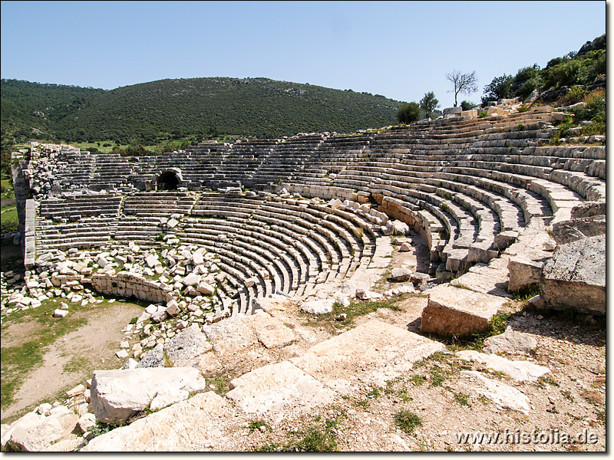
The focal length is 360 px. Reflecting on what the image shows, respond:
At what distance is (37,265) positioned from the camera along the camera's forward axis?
1309 cm

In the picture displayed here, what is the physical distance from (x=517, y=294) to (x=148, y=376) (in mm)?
4088

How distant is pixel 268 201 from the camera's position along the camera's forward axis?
15984 millimetres

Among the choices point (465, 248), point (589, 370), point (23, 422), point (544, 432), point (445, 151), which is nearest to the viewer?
point (544, 432)

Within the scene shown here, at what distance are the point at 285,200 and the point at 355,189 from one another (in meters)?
3.06

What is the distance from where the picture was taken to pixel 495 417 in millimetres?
2475

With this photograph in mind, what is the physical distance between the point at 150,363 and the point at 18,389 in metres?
5.36

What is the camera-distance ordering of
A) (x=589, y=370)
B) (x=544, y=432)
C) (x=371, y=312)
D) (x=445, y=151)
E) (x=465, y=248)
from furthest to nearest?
(x=445, y=151) → (x=465, y=248) → (x=371, y=312) → (x=589, y=370) → (x=544, y=432)

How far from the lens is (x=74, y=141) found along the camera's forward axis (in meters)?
40.4

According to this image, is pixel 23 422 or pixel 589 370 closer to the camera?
pixel 589 370

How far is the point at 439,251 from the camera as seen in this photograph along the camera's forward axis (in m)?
7.45

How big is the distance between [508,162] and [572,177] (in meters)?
3.22

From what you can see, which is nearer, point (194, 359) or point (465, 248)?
point (194, 359)

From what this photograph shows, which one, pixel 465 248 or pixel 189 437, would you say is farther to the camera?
pixel 465 248

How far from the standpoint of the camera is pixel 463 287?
4637 mm

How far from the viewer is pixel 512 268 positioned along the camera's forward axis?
4.32m

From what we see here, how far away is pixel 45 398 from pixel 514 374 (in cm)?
828

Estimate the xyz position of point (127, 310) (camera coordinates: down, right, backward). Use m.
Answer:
(2.46, -5.50, -11.08)

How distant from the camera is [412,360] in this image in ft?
10.7

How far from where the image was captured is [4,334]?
9695mm

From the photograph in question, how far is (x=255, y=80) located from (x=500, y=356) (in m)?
67.9

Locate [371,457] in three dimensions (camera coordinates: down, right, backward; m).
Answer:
(1.36, 0.38, -2.16)

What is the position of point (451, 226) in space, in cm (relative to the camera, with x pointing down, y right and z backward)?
(-8, 342, -852)
